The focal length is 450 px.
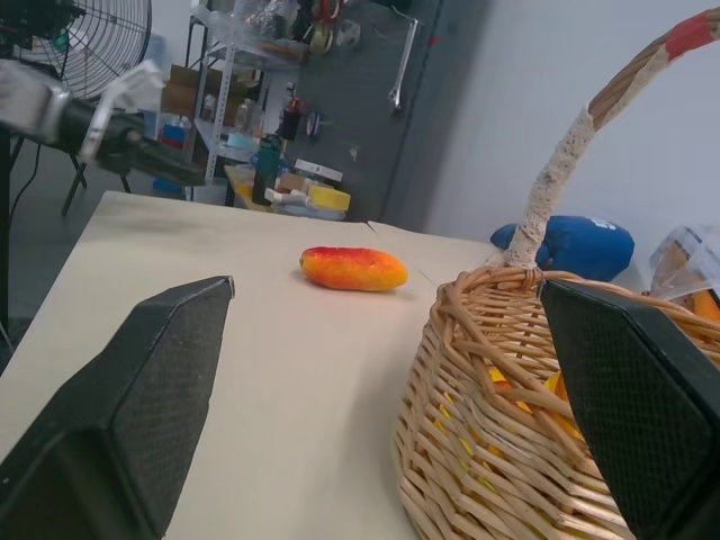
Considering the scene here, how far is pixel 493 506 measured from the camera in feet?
0.56

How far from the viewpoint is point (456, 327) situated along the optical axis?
0.20 m

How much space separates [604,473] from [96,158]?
0.45 metres

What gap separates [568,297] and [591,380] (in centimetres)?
1.7

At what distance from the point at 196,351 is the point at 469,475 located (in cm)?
13.6

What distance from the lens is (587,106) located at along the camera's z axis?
23.9 centimetres

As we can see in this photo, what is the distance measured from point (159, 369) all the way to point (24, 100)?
432 millimetres

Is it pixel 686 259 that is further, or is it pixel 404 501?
pixel 686 259

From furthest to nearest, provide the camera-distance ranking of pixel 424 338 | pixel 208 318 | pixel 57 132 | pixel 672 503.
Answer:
pixel 57 132, pixel 424 338, pixel 208 318, pixel 672 503

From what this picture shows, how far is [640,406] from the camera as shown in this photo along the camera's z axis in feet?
0.22

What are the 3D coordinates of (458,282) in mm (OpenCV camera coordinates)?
(56, 8, 242)

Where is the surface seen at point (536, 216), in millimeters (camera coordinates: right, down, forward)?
(112, -32, 276)

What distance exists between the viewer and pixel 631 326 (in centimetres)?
7.0

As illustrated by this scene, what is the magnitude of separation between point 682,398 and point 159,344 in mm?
73

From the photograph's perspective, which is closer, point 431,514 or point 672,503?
point 672,503

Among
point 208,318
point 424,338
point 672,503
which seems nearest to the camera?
point 672,503

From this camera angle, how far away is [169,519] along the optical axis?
0.07 metres

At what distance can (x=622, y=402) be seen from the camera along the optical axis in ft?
0.23

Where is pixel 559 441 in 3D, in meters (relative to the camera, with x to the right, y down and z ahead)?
(0.068, 0.058, 0.148)

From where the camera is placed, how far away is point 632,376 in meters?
0.07

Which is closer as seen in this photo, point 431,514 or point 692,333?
point 431,514

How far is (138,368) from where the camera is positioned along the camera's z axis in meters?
0.06

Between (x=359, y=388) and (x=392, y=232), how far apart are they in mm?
439
